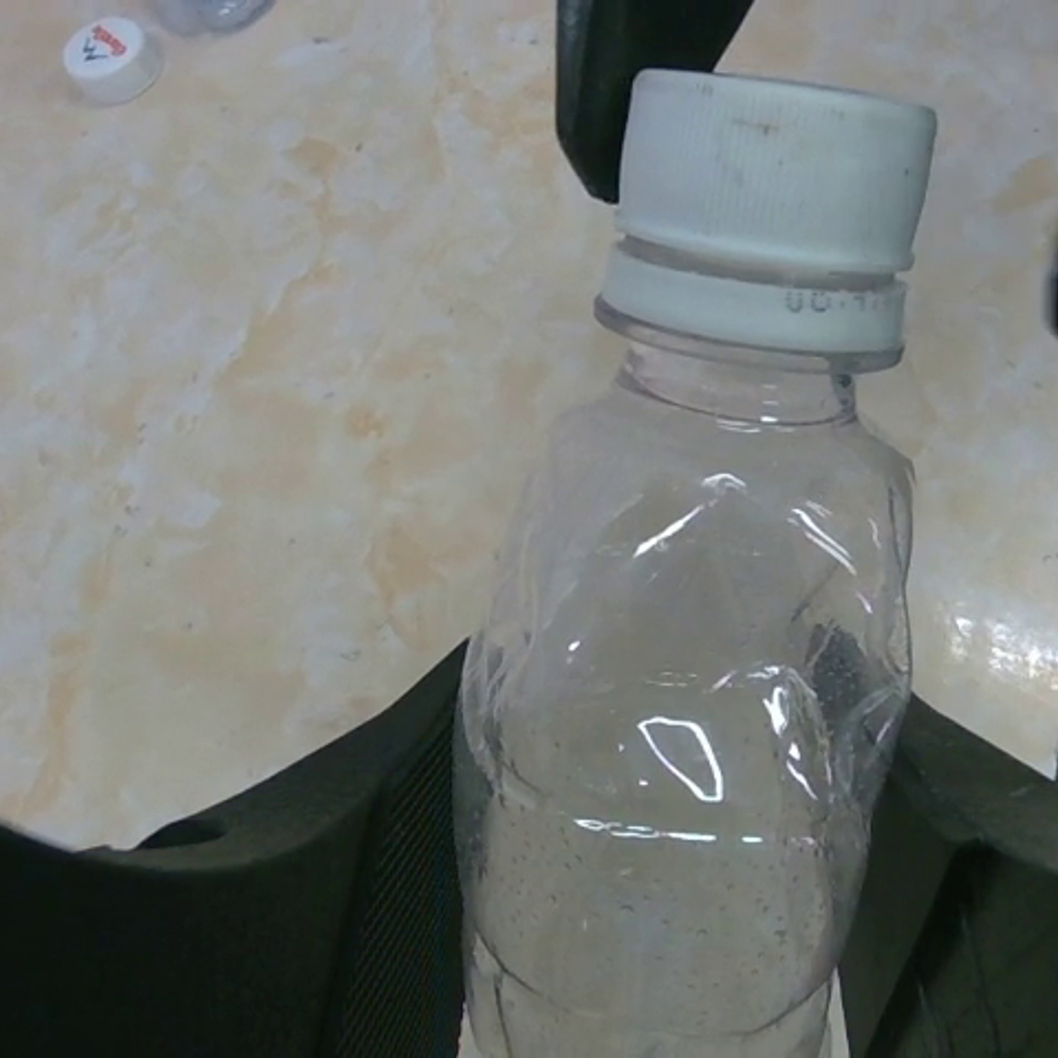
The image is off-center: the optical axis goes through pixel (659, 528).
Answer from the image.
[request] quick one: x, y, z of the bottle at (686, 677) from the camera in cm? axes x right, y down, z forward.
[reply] (0.3, 1.4, 9.1)
